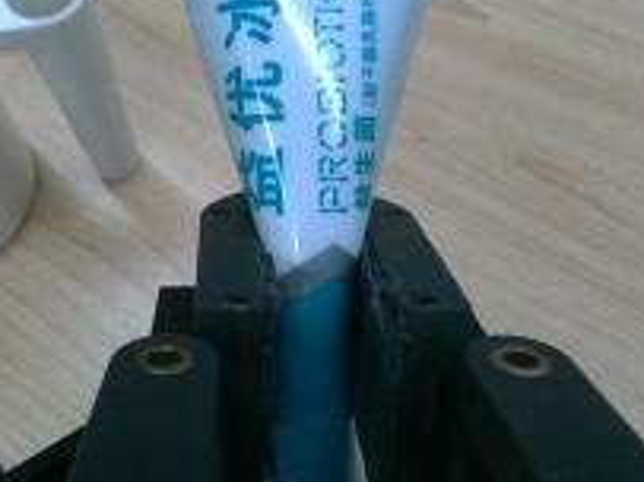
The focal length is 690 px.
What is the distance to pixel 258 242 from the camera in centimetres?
9.0

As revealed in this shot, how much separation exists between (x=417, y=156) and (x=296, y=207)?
0.178 metres

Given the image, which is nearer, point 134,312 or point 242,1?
point 242,1

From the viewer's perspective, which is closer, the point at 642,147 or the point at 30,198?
the point at 30,198

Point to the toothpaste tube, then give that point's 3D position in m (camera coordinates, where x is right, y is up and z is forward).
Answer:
[306, 30], at (-0.002, 0.025, 0.079)

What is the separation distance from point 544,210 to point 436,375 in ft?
0.614

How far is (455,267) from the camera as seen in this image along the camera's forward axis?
9.58 inches

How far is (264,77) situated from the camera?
3.18 inches

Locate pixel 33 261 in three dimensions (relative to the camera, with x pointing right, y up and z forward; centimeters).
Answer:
(-10.2, -0.7, 23.5)

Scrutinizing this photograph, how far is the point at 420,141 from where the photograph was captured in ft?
0.853

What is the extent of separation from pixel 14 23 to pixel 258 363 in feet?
0.399

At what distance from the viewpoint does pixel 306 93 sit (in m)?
0.082

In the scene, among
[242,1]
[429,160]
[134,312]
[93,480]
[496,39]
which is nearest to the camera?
[93,480]

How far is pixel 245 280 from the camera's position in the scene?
0.263 feet

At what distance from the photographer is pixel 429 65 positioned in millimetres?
273

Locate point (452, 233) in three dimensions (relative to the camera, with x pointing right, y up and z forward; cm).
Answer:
(4.4, 0.3, 24.8)

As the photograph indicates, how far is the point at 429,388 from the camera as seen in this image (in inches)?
3.11
